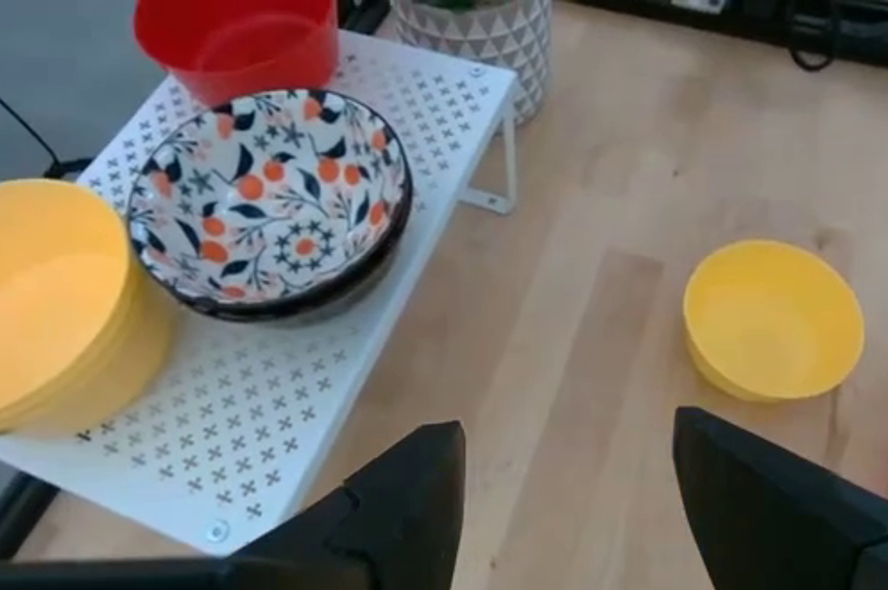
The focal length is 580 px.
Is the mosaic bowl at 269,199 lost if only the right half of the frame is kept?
Yes
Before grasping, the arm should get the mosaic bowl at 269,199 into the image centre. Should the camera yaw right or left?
Left
